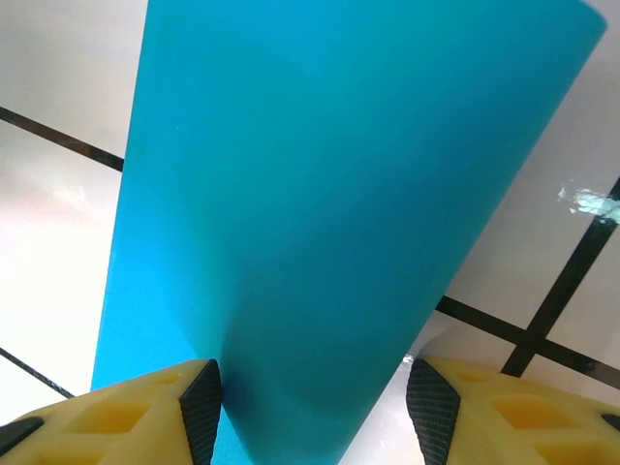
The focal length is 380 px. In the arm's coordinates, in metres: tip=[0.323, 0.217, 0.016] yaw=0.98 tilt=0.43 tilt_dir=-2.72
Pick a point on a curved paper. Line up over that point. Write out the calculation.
Curved paper: pixel (329, 194)
Where the gripper would land: (318, 377)
Error right in the image ≈ 0.004 m
Error up in the image ≈ 0.045 m
Image right, in the arm's axes = (cos(yaw), sin(yaw)) = (cos(0.98), sin(0.98)) = (0.557, 0.830)
Image up, in the arm's axes = (-sin(yaw), cos(yaw)) = (-0.830, 0.557)
Move = error right × image right + error up × image up = 0.004 × (0.557, 0.830) + 0.045 × (-0.830, 0.557) = (-0.035, 0.028) m
New position = tip + move = (0.323, 0.217) + (-0.035, 0.028) = (0.288, 0.245) m
Distance to move = √((-0.035)² + 0.028²) = 0.045 m
Lined up already (within 0.02 m)? 0.045 ≥ 0.02, so no
